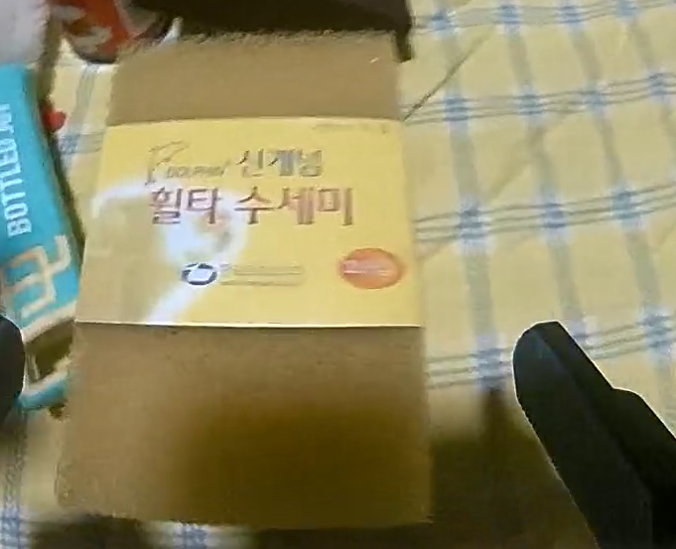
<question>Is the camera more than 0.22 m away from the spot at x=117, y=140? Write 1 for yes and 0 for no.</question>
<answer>0</answer>
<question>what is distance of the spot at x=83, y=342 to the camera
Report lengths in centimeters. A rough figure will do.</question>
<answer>12 cm</answer>
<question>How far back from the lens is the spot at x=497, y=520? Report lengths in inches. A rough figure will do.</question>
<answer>6 in</answer>
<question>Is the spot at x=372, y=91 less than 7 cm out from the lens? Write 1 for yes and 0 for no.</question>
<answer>0</answer>
